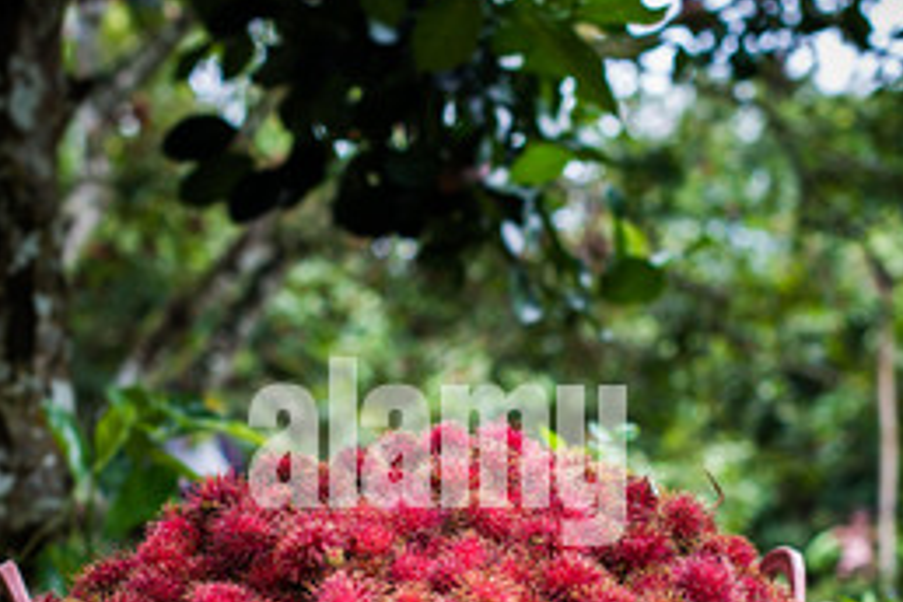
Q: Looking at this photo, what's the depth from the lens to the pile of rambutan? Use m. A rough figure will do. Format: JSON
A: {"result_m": 1.5}
